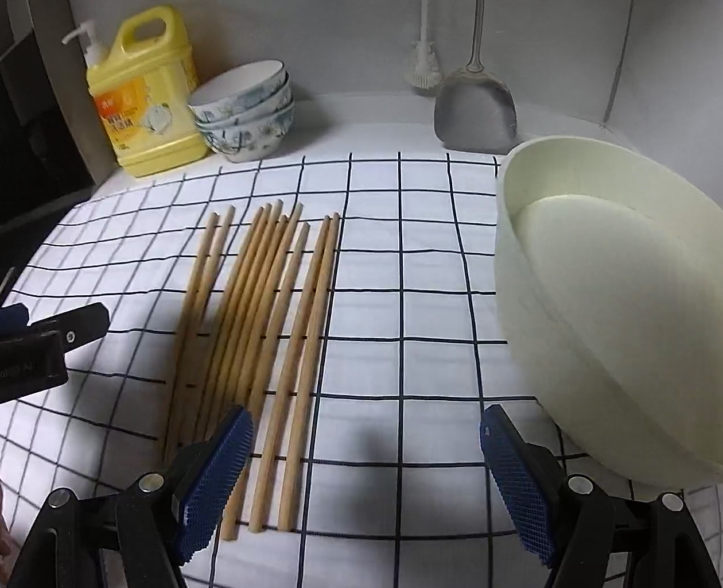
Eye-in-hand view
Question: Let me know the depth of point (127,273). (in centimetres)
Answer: 27.6 centimetres.

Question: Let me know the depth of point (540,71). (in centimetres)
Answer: 35.4 centimetres.

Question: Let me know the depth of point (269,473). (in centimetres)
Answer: 16.5 centimetres.

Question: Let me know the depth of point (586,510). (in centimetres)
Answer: 5.5 centimetres.

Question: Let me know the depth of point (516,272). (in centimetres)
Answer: 15.4 centimetres.

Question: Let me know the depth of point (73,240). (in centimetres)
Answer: 32.1 centimetres.

